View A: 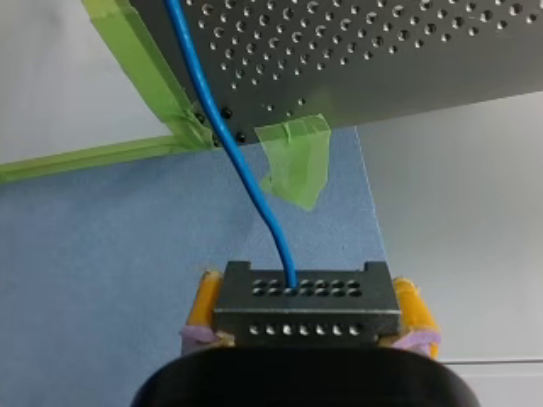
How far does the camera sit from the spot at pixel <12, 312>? 0.77 m
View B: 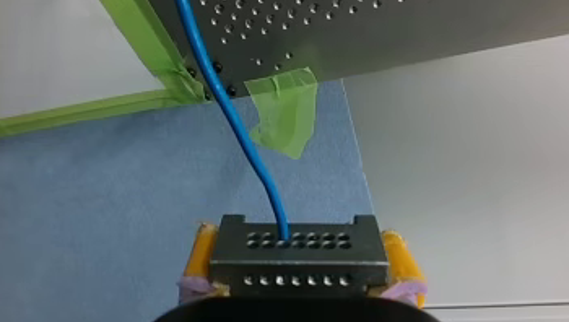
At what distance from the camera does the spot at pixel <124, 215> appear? 0.71 m
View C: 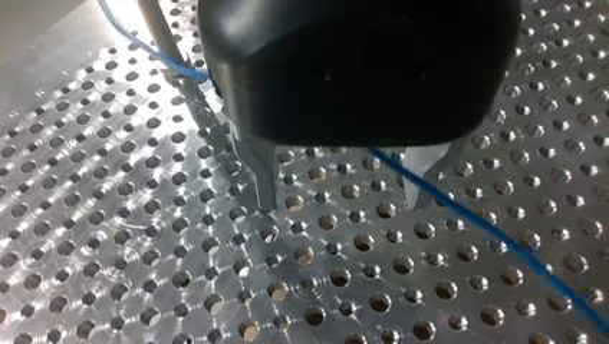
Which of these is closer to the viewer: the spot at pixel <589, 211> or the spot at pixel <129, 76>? the spot at pixel <589, 211>
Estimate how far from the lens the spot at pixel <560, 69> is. 0.24 m
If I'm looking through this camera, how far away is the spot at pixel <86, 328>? 0.19 m
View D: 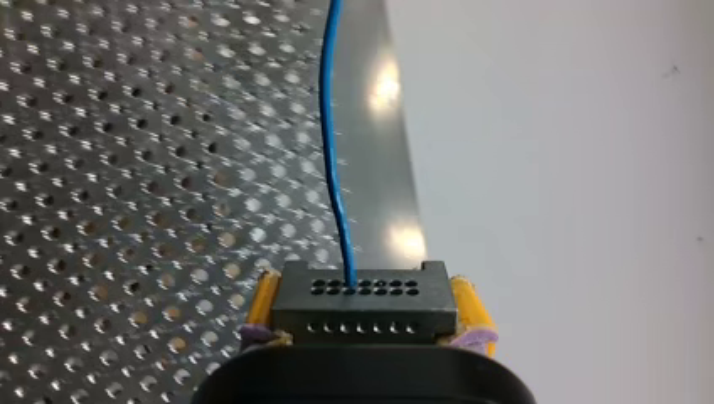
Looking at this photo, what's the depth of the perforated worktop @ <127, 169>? 0.32 m
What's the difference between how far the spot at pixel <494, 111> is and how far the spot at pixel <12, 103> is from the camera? 0.06 m
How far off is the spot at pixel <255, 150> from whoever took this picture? 0.33 m
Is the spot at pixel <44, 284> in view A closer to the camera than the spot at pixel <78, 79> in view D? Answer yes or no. no
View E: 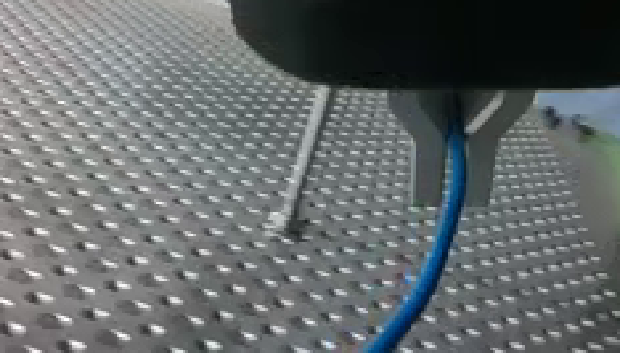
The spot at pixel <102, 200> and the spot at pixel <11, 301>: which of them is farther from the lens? the spot at pixel <102, 200>
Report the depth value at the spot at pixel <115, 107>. 0.46 m
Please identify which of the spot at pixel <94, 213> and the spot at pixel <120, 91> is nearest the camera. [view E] the spot at pixel <94, 213>
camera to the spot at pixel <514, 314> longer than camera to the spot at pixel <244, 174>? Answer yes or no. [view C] no
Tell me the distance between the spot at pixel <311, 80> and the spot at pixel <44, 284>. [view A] 0.52 m
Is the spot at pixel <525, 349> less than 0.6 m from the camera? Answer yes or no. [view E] yes
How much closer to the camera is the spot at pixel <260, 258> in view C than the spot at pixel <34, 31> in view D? 0.10 m
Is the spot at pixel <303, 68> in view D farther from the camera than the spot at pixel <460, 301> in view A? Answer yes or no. no
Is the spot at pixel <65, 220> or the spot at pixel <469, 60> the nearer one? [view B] the spot at pixel <469, 60>
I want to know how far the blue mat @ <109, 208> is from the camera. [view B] 0.71 m
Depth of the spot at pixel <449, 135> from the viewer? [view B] 0.64 m
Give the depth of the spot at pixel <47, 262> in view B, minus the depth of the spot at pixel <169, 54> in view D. 0.43 m
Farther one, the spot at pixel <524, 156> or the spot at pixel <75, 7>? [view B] the spot at pixel <524, 156>
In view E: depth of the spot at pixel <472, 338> 0.34 m
